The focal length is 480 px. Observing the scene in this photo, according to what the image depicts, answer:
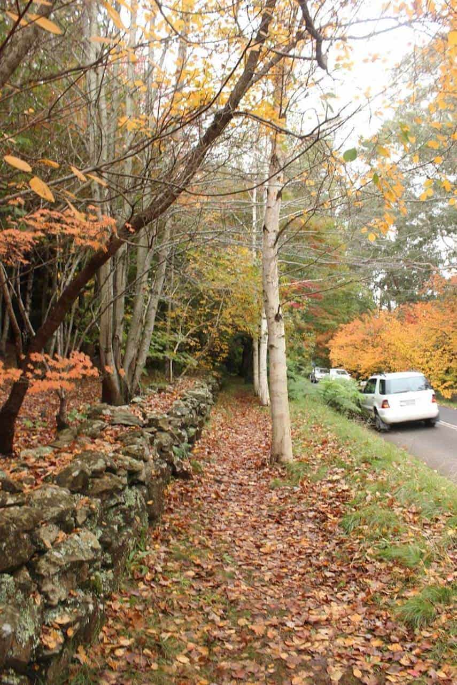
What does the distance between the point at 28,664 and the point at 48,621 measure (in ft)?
0.96

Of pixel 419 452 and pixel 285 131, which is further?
pixel 419 452

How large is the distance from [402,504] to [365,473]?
1356mm

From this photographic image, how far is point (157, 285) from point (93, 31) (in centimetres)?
541

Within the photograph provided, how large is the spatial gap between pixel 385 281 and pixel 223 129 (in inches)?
1414

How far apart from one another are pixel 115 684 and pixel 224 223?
384 inches

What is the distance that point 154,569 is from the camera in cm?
470

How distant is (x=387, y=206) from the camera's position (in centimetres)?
538

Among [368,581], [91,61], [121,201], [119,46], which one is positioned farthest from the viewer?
[121,201]

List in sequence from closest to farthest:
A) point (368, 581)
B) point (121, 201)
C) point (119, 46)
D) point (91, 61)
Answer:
point (368, 581)
point (119, 46)
point (91, 61)
point (121, 201)

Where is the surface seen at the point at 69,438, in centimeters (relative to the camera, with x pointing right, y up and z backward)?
(-208, -125, -630)

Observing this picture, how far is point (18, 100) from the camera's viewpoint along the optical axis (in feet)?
27.3

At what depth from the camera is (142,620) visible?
3.86 meters

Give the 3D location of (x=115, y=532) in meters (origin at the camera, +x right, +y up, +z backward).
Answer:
(-1.03, -1.72, -4.38)

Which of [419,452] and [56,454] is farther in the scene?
[419,452]

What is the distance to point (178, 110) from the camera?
5.14m

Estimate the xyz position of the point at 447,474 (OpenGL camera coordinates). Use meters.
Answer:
(3.72, -2.25, -8.22)

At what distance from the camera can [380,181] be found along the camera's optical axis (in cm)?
496

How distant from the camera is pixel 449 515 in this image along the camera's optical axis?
5.11 m

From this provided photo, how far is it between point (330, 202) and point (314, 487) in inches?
168

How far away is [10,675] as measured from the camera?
258 centimetres

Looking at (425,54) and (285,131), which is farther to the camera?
(425,54)

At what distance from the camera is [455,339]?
20922 millimetres
